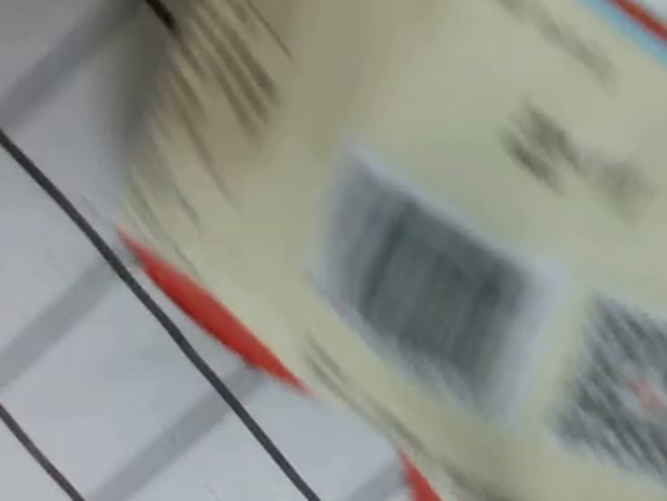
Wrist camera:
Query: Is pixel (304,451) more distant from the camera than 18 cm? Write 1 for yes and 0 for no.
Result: 1
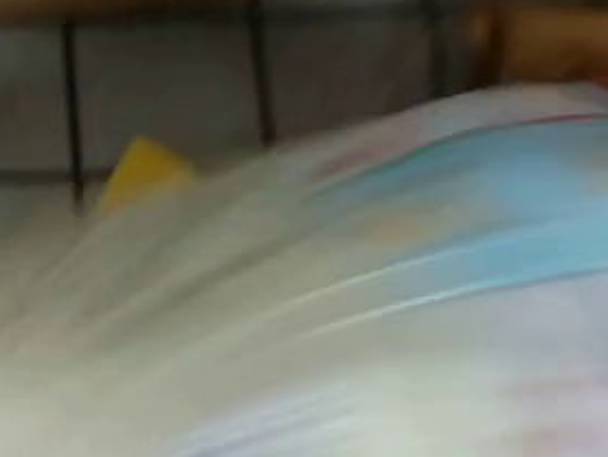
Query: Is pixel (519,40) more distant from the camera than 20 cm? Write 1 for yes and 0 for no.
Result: 1
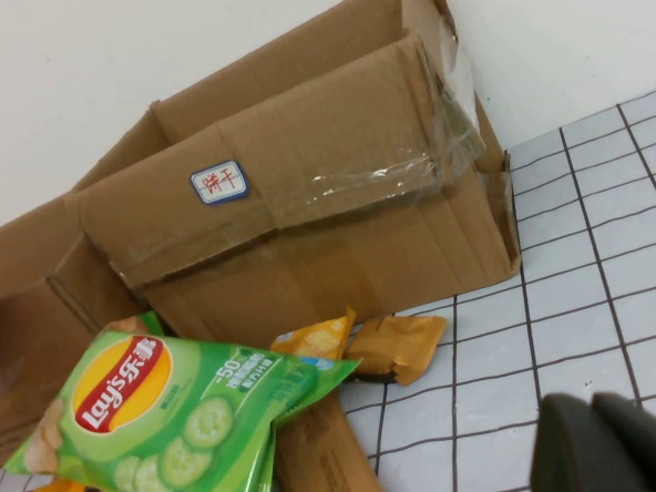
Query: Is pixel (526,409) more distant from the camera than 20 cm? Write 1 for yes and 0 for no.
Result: 1
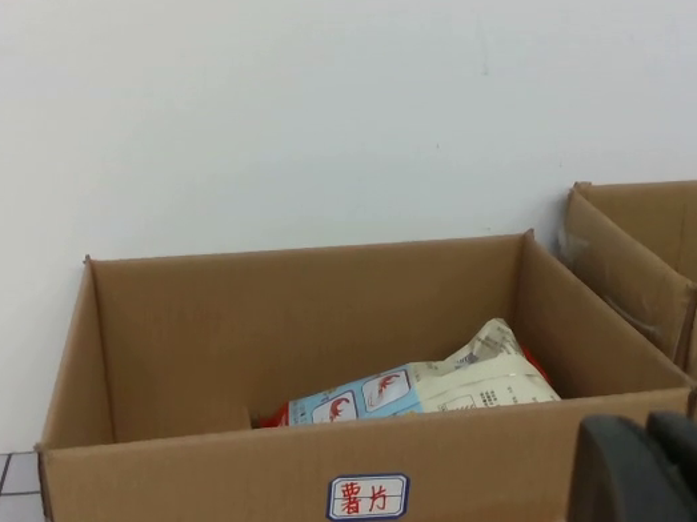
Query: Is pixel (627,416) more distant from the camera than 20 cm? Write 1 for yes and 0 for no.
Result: 1
